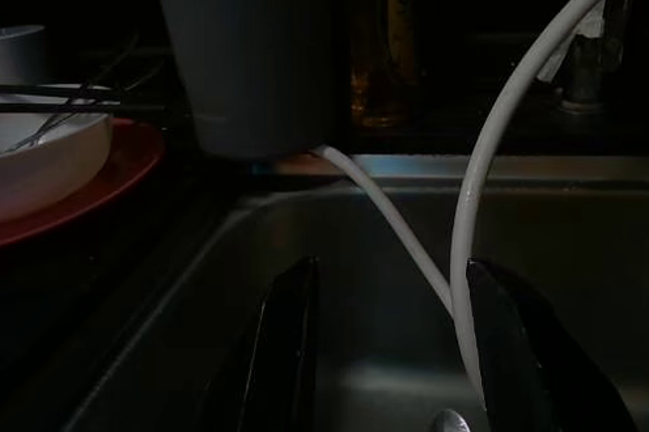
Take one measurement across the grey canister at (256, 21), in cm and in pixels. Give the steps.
Real size ≈ 11.2 cm
Opposite edges: (168, 24), (331, 20)
Apparent size = √((331 - 168)² + (24 - 20)²) = 163 px
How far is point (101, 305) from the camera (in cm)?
26.3
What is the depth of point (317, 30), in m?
0.366
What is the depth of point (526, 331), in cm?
8.2
